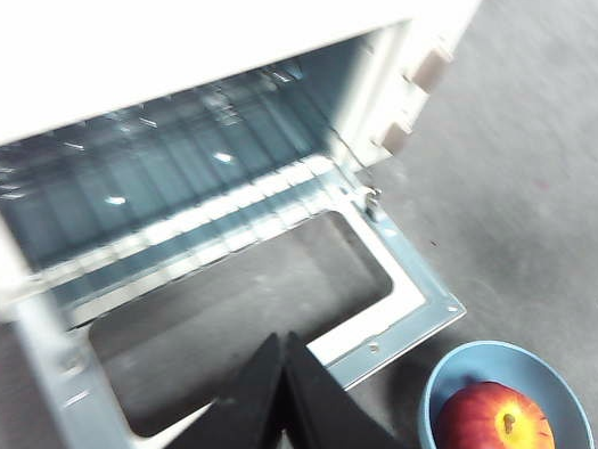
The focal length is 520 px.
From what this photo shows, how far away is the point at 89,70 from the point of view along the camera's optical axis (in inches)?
9.73

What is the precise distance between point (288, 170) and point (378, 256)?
0.342 feet

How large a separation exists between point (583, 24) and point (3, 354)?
808 millimetres

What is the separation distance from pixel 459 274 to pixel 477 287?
0.02 meters

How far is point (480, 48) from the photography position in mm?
665

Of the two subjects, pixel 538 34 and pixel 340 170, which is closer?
pixel 340 170

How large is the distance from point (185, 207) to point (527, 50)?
51.1 cm

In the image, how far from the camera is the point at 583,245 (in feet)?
1.73

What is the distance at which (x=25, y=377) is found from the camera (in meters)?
0.36

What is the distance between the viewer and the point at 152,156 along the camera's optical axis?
452 millimetres

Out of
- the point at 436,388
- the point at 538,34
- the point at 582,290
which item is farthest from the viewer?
the point at 538,34

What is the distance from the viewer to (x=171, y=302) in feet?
1.36

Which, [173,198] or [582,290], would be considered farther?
[582,290]

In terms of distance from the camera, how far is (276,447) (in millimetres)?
102

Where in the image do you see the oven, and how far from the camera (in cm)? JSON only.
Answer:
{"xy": [139, 50], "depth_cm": 25.9}

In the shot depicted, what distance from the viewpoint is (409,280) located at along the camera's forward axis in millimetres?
420

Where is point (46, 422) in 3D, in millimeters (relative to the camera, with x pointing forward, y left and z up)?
(353, 174, -136)

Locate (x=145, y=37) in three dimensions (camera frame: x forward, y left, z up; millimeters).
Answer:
(265, 79, 97)
